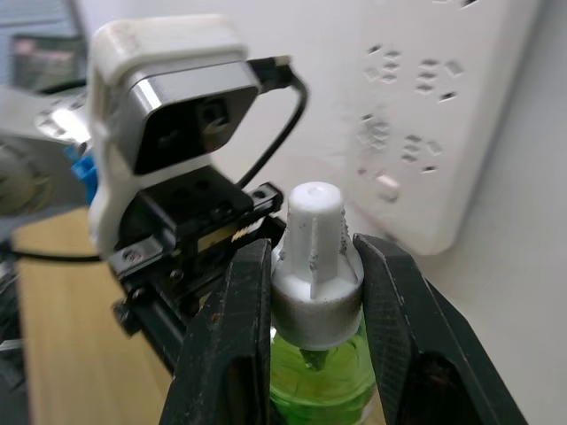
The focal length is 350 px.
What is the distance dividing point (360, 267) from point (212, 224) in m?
0.07

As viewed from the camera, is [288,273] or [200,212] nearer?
[288,273]

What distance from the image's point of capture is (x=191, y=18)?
0.12 metres

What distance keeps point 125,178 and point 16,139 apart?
0.10 metres

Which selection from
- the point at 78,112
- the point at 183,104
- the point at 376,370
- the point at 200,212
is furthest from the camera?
the point at 78,112

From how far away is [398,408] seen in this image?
0.07m

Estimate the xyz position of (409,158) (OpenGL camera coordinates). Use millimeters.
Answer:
(89, 36, -243)

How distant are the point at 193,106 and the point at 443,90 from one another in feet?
0.53

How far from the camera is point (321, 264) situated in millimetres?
86

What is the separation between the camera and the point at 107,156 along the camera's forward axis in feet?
0.46

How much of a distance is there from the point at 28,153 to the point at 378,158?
0.23 m

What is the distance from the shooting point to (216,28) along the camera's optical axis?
11.9 centimetres

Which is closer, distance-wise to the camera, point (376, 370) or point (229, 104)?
point (376, 370)

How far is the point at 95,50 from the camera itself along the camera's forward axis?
10.7 cm

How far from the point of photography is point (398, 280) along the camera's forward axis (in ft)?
0.24

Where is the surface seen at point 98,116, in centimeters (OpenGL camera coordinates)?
(-6.9, 3.5, -12.9)

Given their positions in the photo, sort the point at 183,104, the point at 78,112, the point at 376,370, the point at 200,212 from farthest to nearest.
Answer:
the point at 78,112
the point at 200,212
the point at 183,104
the point at 376,370

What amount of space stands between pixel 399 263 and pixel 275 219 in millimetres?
104

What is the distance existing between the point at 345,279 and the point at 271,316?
24 millimetres

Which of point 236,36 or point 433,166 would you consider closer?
point 236,36

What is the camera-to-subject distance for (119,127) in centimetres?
12.3

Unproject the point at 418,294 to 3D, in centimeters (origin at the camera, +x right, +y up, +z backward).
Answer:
(2.7, -1.7, -6.9)

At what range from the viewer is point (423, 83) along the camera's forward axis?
0.709 feet
